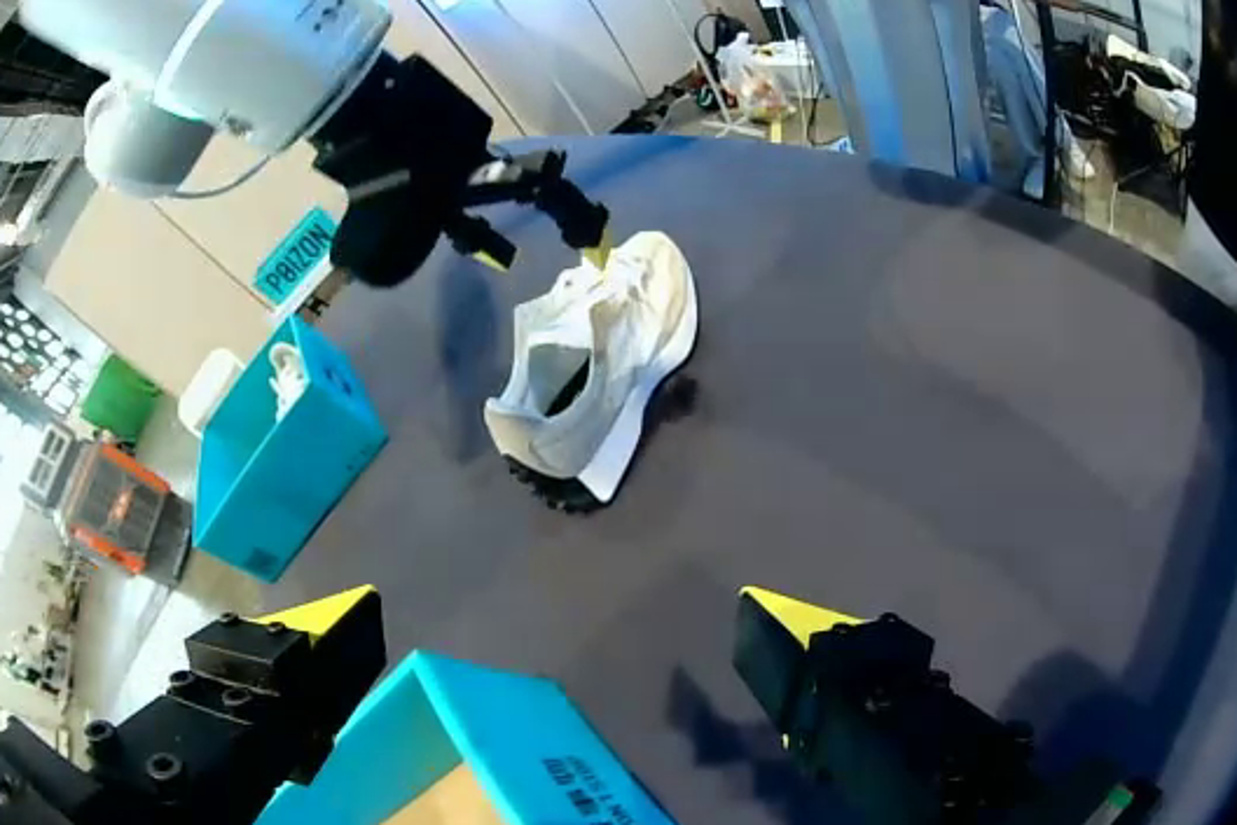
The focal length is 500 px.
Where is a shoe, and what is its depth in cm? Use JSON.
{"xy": [609, 333], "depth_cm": 38.1}
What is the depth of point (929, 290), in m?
0.337
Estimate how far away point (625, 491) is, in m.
0.406
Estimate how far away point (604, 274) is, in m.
0.418
